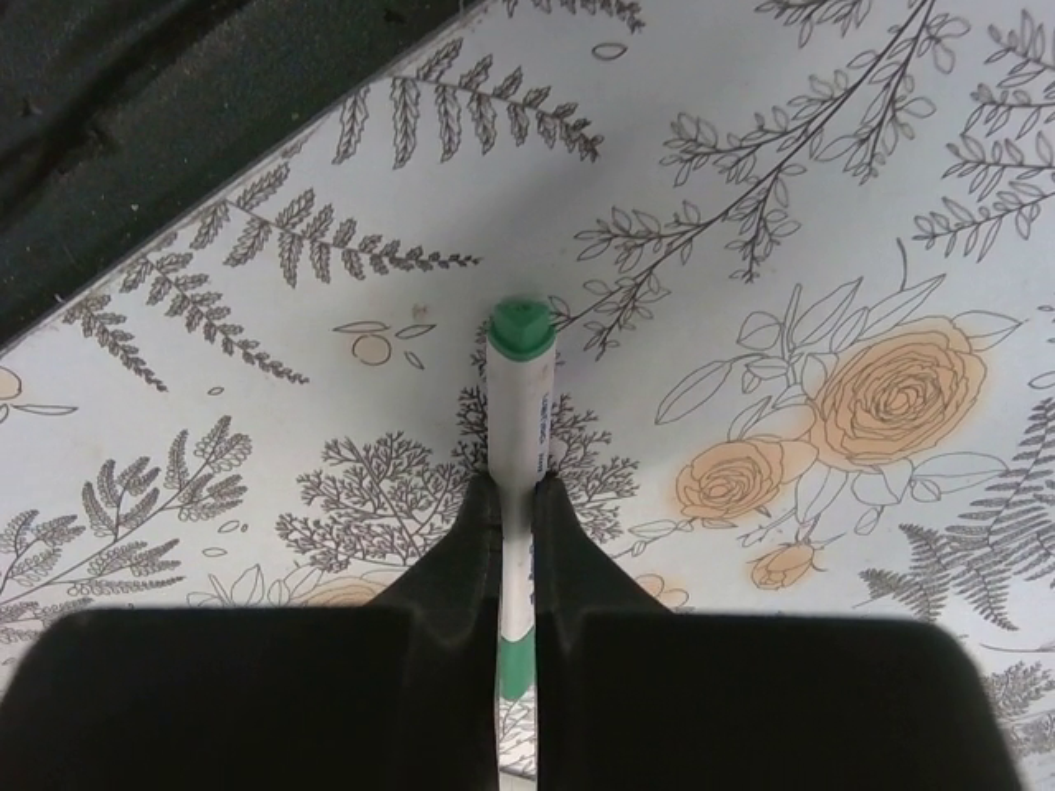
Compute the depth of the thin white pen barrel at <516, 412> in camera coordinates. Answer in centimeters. About 12.7 cm.
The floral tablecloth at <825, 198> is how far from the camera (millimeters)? 117 mm or so.
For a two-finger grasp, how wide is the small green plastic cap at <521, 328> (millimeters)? About 13 mm across.
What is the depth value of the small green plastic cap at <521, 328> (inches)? That's 4.7 in.
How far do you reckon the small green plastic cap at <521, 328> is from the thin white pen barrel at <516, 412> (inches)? Just about 0.7 in.
